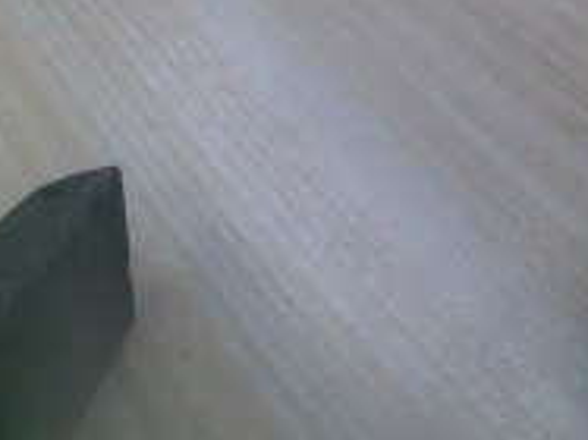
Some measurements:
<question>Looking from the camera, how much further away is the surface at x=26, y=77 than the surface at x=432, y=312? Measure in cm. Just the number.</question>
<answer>2.3</answer>
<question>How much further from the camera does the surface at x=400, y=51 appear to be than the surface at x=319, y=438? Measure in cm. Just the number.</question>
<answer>2.6</answer>
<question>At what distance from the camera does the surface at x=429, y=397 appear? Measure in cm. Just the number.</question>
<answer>9.7</answer>
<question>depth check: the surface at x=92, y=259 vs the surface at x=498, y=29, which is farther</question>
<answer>surface at x=498, y=29</answer>
